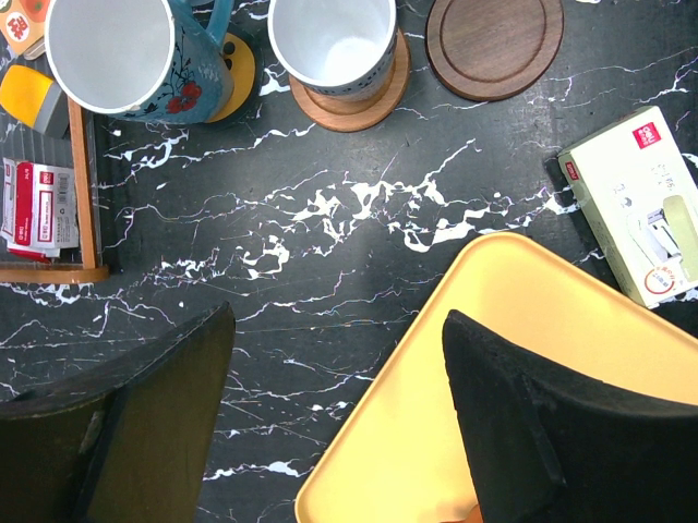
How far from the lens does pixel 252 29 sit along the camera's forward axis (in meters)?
0.325

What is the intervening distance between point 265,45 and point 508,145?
196 mm

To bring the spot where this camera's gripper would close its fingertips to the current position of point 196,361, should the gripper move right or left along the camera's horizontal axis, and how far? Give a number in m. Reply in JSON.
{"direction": "left", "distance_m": 0.036}

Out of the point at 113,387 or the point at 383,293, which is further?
the point at 383,293

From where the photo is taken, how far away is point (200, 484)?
0.118m

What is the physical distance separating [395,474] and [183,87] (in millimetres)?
327

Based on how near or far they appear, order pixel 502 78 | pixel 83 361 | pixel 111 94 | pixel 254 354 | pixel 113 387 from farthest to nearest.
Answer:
pixel 83 361 → pixel 254 354 → pixel 502 78 → pixel 111 94 → pixel 113 387

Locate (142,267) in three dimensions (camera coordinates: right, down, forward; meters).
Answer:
(-0.174, 0.003, 0.373)

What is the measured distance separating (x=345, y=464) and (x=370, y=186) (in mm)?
231

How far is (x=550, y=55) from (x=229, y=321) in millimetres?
273

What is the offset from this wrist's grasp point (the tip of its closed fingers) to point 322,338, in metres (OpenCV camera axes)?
(-0.014, 0.042, 0.201)

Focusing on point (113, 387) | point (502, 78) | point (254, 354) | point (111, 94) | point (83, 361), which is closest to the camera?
point (113, 387)

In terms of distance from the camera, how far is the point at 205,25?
1.082 feet

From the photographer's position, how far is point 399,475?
35.1 centimetres

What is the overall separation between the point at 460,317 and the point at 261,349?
0.258m

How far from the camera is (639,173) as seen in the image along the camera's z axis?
0.257 meters

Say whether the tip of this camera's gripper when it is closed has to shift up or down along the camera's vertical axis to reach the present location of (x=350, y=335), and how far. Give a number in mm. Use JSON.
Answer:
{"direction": "down", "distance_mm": 38}

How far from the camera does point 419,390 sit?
33.8 centimetres

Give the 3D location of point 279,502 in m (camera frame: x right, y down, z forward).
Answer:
(-0.055, 0.214, 0.381)

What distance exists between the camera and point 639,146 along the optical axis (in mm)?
255

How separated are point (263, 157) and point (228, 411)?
0.727ft

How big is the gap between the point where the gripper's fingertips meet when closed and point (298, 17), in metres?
0.187

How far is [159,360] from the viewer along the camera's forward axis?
3.73 inches

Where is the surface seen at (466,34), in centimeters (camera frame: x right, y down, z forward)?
(8.6, -15.8, 29.1)

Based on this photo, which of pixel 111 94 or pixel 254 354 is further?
pixel 254 354

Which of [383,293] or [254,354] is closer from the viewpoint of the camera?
[383,293]

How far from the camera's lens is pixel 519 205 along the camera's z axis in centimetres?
30.6
